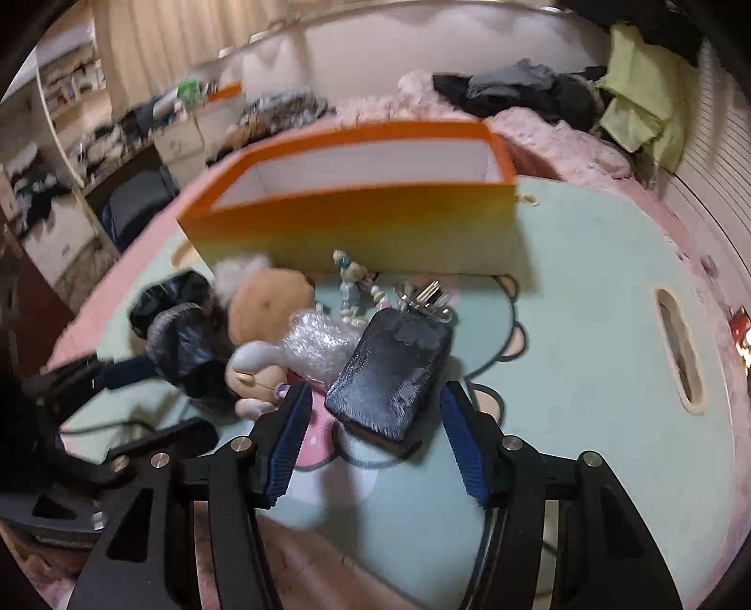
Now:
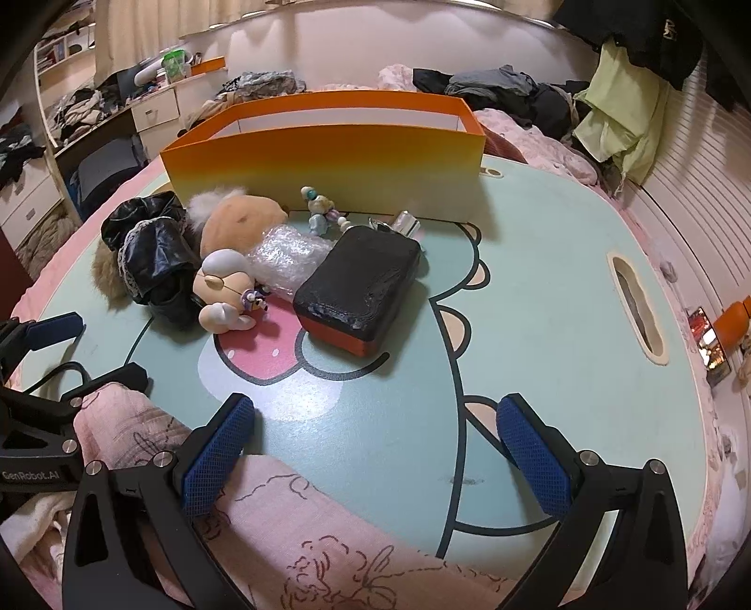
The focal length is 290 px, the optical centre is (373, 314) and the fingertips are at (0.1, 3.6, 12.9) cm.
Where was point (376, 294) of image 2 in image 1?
[405, 399]
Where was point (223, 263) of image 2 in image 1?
[252, 360]
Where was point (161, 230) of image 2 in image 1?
[184, 325]
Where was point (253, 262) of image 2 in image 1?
[283, 353]
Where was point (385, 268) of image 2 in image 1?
[414, 365]
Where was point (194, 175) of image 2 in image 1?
[214, 239]
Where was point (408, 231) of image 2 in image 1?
[440, 303]
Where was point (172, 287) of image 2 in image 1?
[201, 388]
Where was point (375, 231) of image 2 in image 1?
[404, 315]
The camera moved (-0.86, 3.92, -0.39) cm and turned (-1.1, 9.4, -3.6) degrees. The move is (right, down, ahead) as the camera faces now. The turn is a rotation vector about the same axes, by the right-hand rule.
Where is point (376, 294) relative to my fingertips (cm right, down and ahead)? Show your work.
Match in image 1: (405, 399)
Lens distortion: small
With the camera's turn undone = (405, 399) rotated by (1.1, -9.4, 3.6) degrees = (352, 393)
Disparity in y = 393 - 294 = 99 px
Pixels from centre = 393 - 314 = 79 px
Depth = (focal length * move down - pixels from centre * move ahead) / disparity = (290 * 3.92 - 79 * (-0.39)) / 99 = (1136.8 - (-30.81)) / 99 = 1167.61 / 99 = 11.8 cm
Right of the camera = (x - centre x) * depth / focal length = (376 - 373) * 11.8 / 290 = 0.1 cm
Down from the camera = (y - centre y) * depth / focal length = (294 - 314) * 11.8 / 290 = -0.8 cm
From the fingertips = (right, down, depth) - fingertips = (0.1, -0.8, 11.8) - (0.1, 3.6, 12.9) = (0.0, -4.4, -1.1) cm
Between the fingers? no
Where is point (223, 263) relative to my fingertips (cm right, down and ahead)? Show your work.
Match in image 1: (252, 360)
Lens distortion: too large to triangulate
Depth ≈ 12.1 cm
Right of the camera ≈ -7.0 cm
Down from the camera ≈ -2.4 cm
From the fingertips = (right, down, depth) - fingertips = (-7.0, -2.4, 12.1) - (0.1, 3.6, 12.9) = (-7.1, -6.0, -0.8) cm
Between the fingers? no
